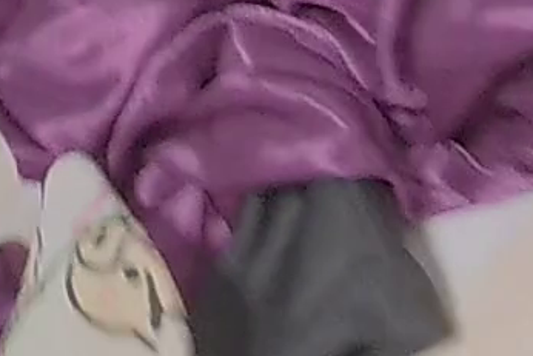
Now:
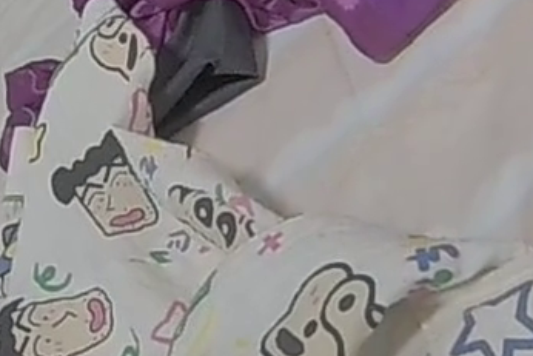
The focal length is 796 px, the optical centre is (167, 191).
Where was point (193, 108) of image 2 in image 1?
out of view
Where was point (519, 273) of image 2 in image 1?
out of view
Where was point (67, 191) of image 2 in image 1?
out of view
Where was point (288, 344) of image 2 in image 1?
out of view
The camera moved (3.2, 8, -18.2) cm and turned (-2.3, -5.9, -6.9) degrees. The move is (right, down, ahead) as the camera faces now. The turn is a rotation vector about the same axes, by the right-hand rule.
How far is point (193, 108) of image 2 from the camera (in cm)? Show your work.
Match in image 1: out of view, so can't triangulate
Depth ≈ 34.6 cm
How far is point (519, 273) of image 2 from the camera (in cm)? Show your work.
Match in image 1: out of view, so can't triangulate
Depth ≈ 18.1 cm
